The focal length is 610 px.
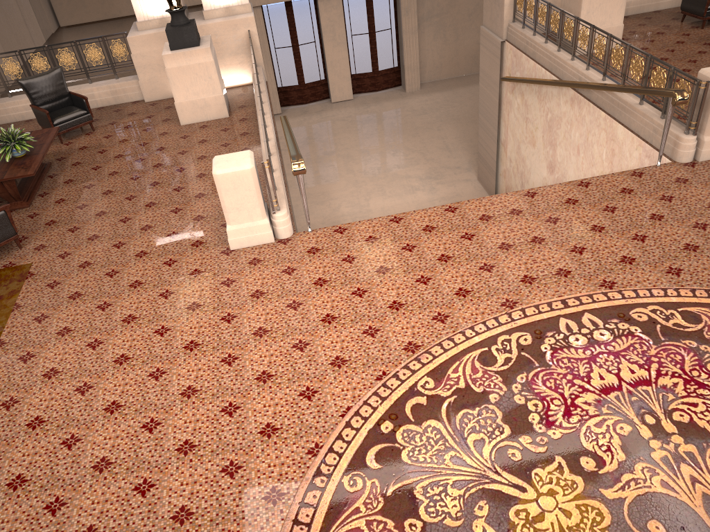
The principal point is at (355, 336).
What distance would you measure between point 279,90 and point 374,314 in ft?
45.7

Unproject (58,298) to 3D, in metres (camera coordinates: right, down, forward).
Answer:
(-2.77, -0.35, 5.72)

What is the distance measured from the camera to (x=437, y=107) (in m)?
16.1

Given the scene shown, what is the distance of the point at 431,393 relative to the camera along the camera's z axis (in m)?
4.27

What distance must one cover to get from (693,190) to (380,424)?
13.4 ft

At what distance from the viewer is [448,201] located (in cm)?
1226

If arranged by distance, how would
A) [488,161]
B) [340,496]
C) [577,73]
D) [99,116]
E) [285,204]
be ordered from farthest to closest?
[488,161]
[99,116]
[577,73]
[285,204]
[340,496]

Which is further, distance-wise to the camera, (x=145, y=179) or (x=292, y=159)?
(x=145, y=179)

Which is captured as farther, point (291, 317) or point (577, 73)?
point (577, 73)

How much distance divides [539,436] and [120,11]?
15390 mm

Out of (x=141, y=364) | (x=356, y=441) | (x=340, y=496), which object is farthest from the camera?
(x=141, y=364)

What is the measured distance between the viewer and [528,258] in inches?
211

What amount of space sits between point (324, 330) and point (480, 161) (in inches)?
341

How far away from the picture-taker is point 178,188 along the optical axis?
7.24 meters

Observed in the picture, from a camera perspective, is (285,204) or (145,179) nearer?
(285,204)

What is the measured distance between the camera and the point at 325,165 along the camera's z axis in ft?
46.4

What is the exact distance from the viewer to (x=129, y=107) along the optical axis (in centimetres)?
968

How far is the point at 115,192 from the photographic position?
7.33m

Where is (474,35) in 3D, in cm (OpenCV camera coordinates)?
(334, -839, 1704)

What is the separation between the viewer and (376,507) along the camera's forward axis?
3.63m

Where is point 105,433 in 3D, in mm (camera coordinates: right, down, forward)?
(-1771, 694, 4327)

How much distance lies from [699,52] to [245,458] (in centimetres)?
874

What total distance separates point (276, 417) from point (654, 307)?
299cm
